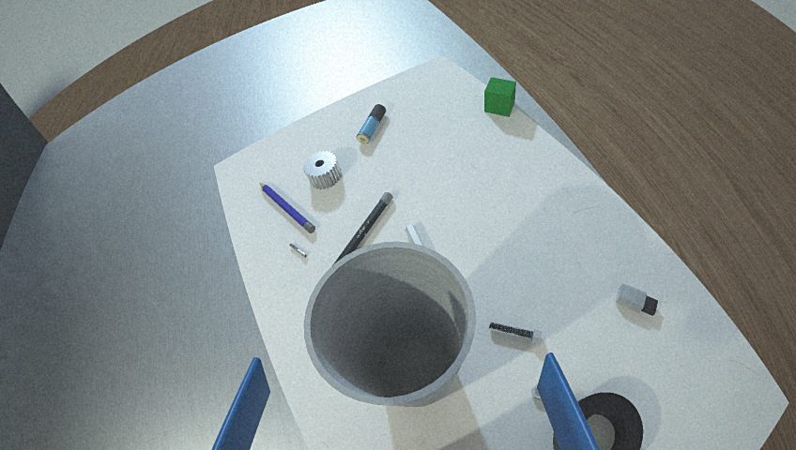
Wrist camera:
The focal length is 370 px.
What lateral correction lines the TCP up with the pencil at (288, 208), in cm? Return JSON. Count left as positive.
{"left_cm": 10.4}
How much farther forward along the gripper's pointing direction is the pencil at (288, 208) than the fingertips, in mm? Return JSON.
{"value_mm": 225}
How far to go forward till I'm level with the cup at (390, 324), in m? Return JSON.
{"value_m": 0.097}
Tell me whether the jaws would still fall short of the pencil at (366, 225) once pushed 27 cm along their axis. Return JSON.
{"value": false}
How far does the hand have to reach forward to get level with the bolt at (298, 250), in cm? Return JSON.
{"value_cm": 19.0}
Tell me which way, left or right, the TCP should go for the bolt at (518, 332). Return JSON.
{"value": "right"}
